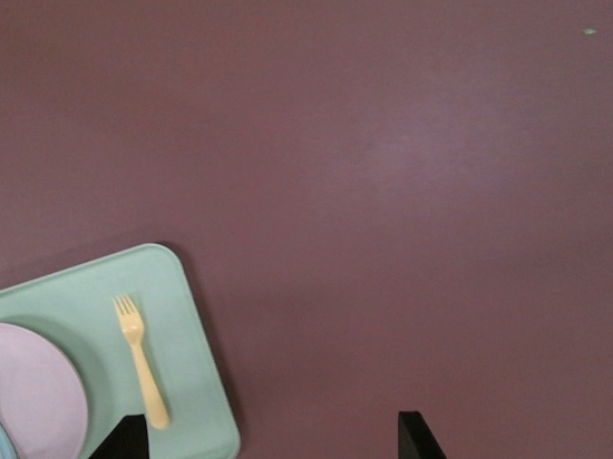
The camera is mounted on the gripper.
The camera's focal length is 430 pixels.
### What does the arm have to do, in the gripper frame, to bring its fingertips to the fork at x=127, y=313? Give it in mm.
Left: 181 millimetres; down: 31 millimetres; forward: 315 millimetres

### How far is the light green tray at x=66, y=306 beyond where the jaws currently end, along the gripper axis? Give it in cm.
32.0 centimetres

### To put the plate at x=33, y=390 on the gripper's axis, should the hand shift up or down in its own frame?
Down

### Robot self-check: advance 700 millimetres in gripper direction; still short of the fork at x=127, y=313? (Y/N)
N

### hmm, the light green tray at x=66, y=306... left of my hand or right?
Left

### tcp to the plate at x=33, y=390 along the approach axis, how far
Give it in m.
0.314 metres

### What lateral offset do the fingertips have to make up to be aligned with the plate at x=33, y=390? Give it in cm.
Left: 29.2 centimetres

